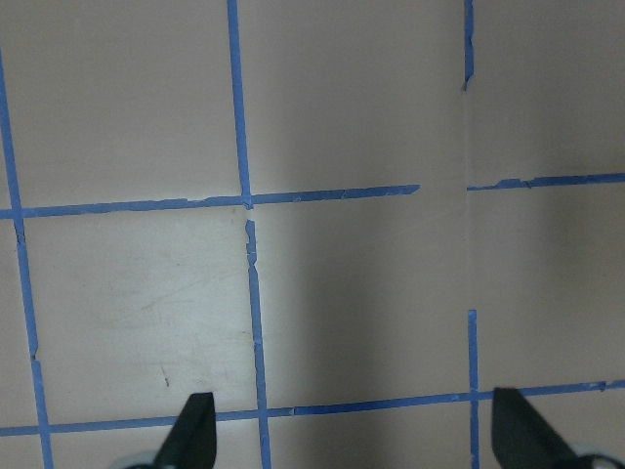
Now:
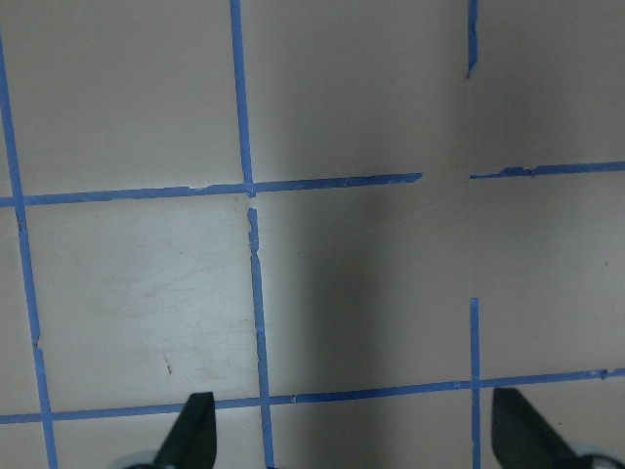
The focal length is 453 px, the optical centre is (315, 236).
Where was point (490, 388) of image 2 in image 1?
[489, 399]
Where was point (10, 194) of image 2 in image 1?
[9, 207]
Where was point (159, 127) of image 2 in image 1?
[157, 140]
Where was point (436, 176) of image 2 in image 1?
[433, 188]
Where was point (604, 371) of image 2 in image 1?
[603, 383]
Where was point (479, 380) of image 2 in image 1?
[477, 392]
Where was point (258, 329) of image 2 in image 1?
[256, 341]
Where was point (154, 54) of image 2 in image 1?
[153, 67]
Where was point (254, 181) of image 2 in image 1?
[252, 193]
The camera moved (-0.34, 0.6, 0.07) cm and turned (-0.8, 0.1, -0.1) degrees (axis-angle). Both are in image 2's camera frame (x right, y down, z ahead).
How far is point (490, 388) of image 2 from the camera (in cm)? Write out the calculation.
Match in image 1: (489, 399)
Lens distortion: small
With the camera's turn undone = (489, 399) rotated by (0.8, -0.1, 0.1) degrees = (487, 392)
Disparity in y = 392 - 388 = 4 px, too small to triangulate
Depth by eye ≈ 52.2 cm
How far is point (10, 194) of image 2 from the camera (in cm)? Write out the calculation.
Match in image 1: (9, 207)
Lens distortion: small
With the camera's turn undone = (9, 207) rotated by (0.8, -0.1, 0.1) degrees = (8, 200)
Disparity in y = 200 - 194 = 6 px, too small to triangulate
Depth by eye ≈ 46.9 cm
